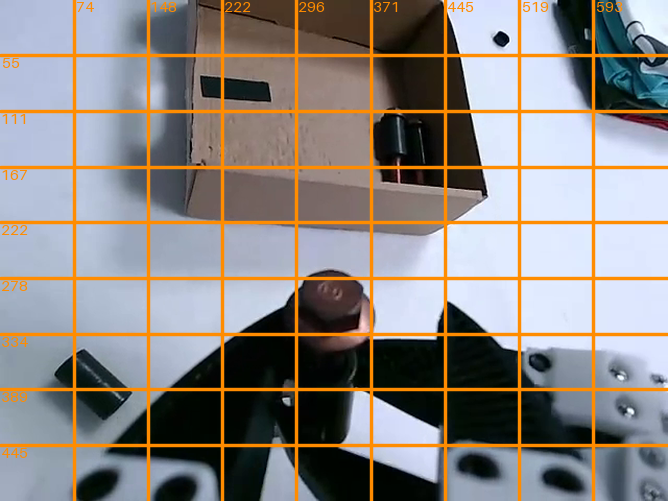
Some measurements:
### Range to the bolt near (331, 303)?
110mm.

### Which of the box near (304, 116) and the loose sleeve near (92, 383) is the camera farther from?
The box.

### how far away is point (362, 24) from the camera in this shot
393mm.

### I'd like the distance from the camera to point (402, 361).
144mm.

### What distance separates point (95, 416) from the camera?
239mm.

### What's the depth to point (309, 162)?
349mm.

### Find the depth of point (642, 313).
418mm.

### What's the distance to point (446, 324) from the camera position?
126mm.

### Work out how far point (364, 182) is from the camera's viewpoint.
278mm.

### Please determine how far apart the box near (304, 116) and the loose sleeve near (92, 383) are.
236mm.

